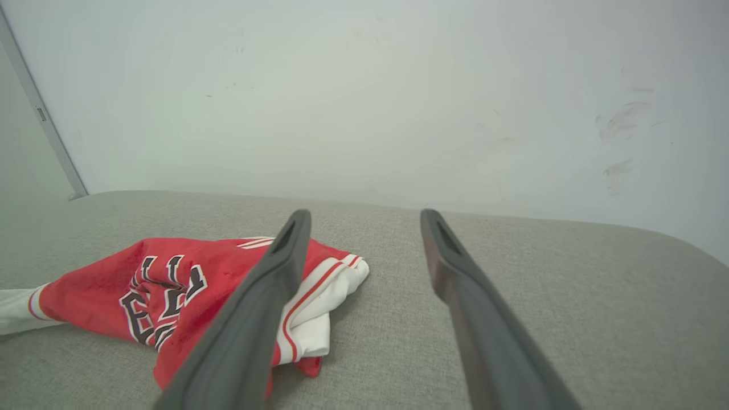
Q1. Is the spot at (246, 220) further away from the camera than the spot at (256, 334)? Reply YES or NO.
A1. YES

Q2. Nearer to camera: the spot at (139, 48), or the spot at (382, 279)?
A2. The spot at (382, 279) is the nearer one.

Q3. Of the spot at (151, 310) and the spot at (368, 51), which is a longer way from the camera?
A3. The spot at (368, 51) is farther.

Q4. What's the distance to the spot at (85, 221) from the camera position?
A4. Around 0.427 m.

